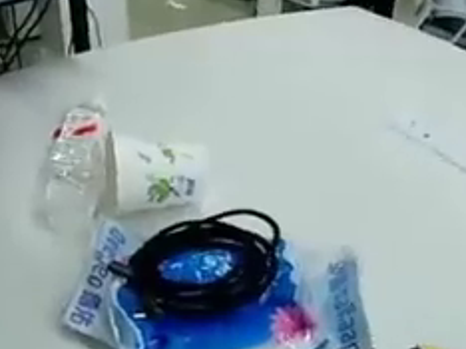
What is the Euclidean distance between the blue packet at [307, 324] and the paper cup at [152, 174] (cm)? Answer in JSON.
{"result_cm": 17}
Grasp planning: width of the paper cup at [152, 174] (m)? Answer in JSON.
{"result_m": 0.05}
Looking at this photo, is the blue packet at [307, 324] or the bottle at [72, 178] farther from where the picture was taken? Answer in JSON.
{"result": "bottle"}
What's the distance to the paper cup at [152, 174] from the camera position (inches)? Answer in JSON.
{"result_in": 13}
